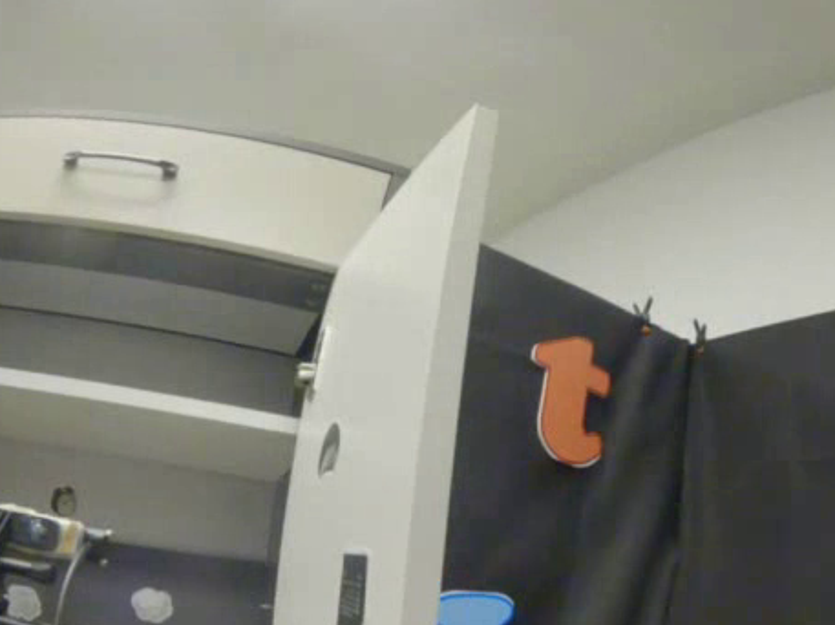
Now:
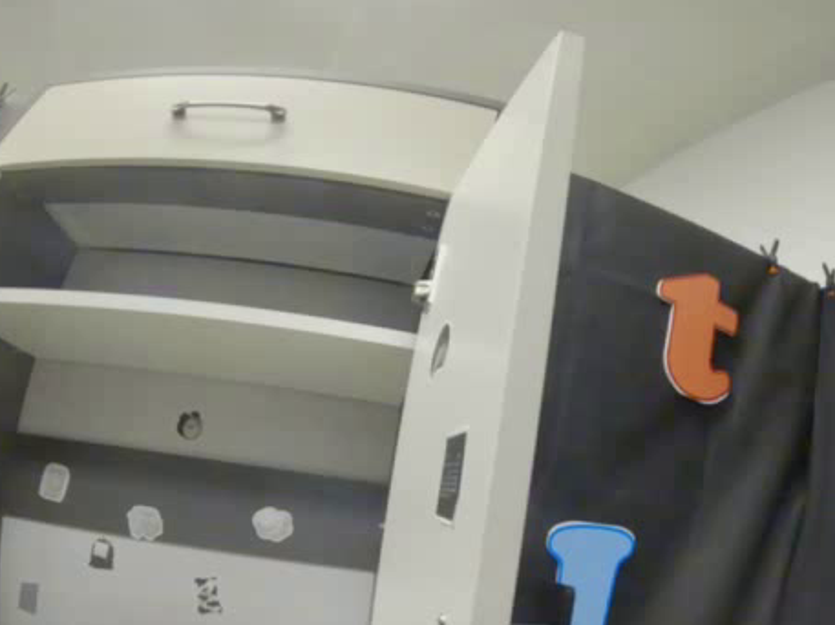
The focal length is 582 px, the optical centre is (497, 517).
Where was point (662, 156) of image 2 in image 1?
[535, 210]
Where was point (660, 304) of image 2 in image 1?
[534, 368]
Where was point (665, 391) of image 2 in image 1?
[539, 457]
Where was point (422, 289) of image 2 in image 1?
[307, 372]
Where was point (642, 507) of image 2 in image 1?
[520, 572]
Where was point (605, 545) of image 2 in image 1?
[485, 612]
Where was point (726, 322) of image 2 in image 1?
[598, 384]
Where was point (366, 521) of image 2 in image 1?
[248, 602]
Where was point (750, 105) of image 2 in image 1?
[630, 159]
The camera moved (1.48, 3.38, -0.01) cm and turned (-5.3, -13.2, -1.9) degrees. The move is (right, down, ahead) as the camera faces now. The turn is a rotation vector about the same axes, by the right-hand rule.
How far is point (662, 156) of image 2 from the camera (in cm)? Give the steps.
In image 1: (535, 210)
Lens distortion: too large to triangulate
Depth by eye ≈ 169.1 cm
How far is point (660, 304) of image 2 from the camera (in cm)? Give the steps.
In image 1: (534, 368)
Lens distortion: too large to triangulate
Depth by eye ≈ 86.6 cm
